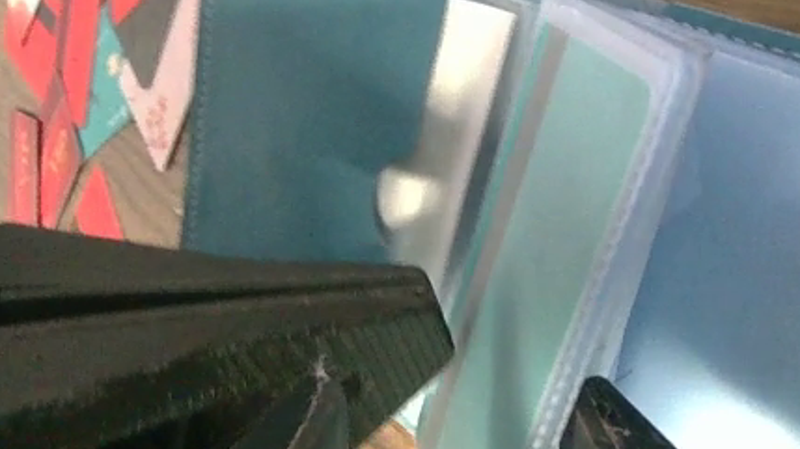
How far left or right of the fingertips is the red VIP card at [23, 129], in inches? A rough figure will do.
9 inches to the left

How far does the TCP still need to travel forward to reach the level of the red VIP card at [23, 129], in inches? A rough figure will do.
About 11 inches

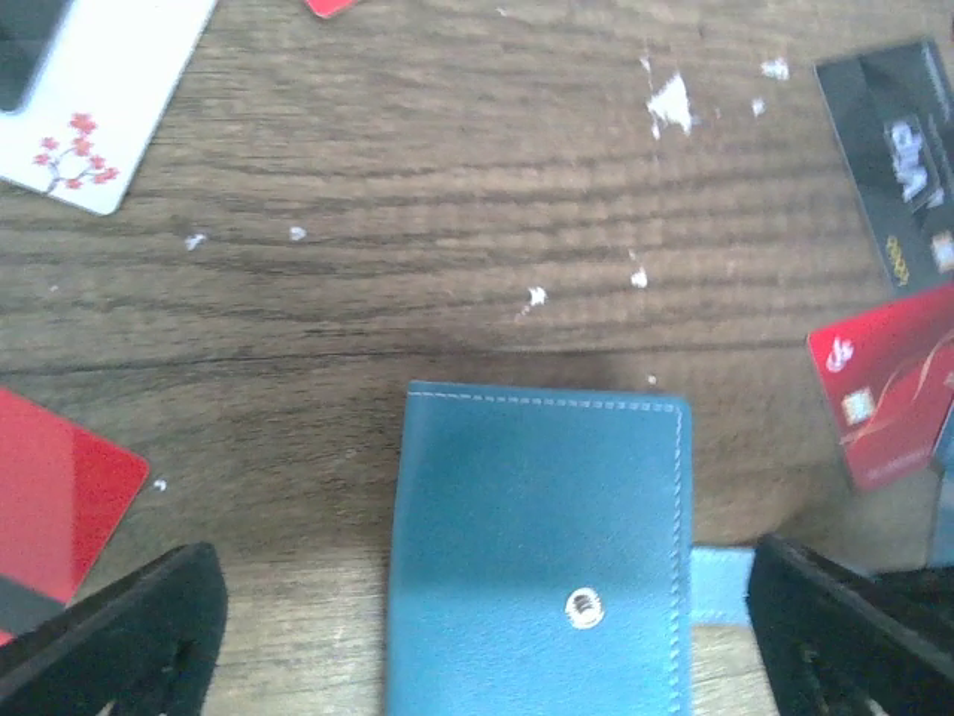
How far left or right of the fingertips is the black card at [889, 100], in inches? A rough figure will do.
6 inches to the right

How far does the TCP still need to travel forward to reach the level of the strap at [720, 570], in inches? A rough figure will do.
About 2 inches

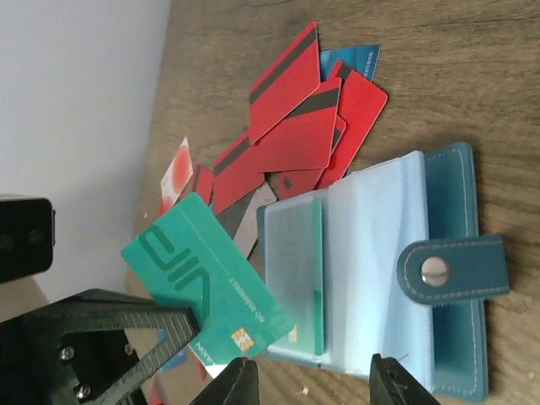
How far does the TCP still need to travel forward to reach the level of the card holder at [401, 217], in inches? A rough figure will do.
About 3 inches

